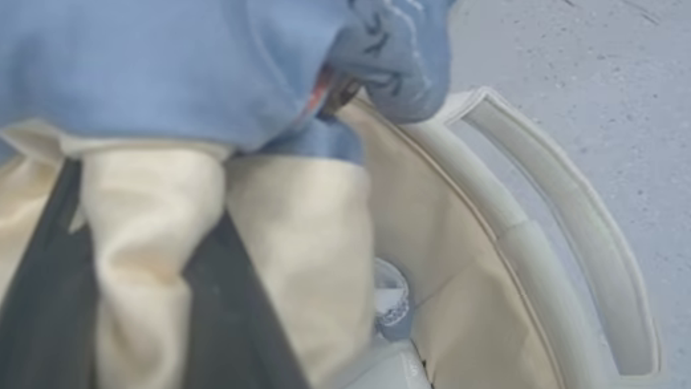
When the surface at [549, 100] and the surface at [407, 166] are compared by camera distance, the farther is the surface at [549, 100].
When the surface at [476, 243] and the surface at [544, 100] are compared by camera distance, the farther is the surface at [544, 100].
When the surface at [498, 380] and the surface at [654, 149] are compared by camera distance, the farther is the surface at [654, 149].
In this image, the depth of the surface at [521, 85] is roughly 57.0 cm.
